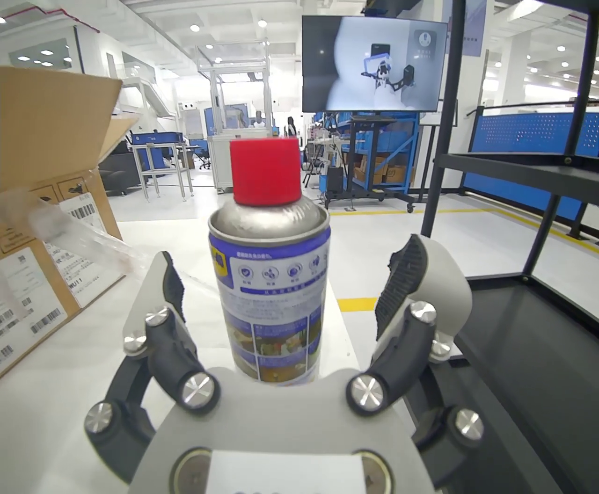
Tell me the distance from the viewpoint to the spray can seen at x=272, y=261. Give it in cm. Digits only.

10.0

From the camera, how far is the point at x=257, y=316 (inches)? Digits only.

4.5

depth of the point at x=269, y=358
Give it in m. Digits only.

0.128

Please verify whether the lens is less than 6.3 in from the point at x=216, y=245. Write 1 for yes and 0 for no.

1

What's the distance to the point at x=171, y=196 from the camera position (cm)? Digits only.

340.2

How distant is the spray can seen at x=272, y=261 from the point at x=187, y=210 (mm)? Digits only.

2936

